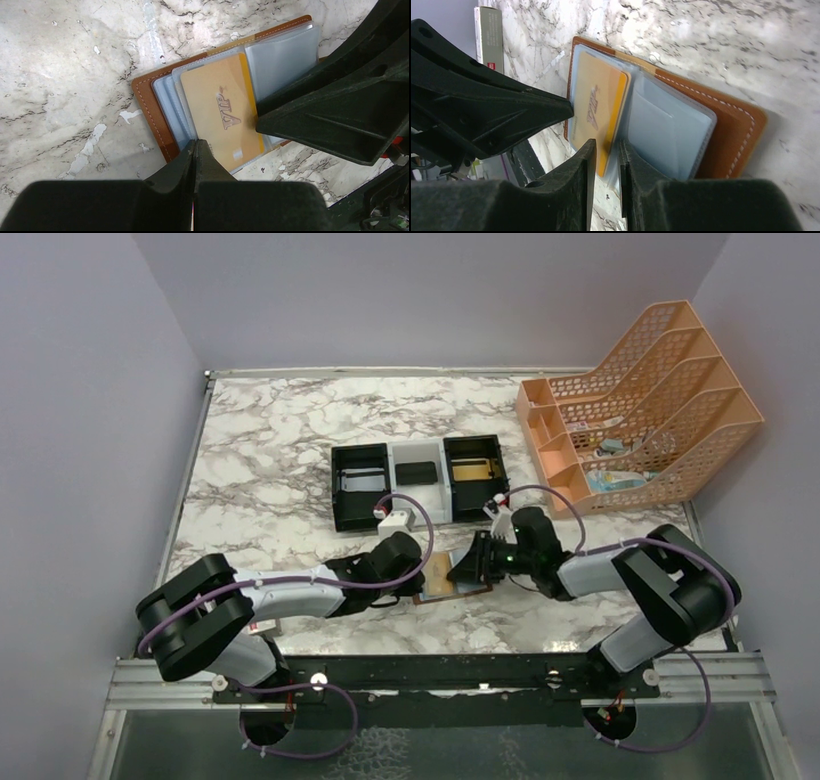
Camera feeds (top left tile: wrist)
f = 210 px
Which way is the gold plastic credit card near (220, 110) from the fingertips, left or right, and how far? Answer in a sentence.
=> With respect to the gripper tips, the lateral displacement of the gold plastic credit card near (220, 110) is 1.7 cm to the right.
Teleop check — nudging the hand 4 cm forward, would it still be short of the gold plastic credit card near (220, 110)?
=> no
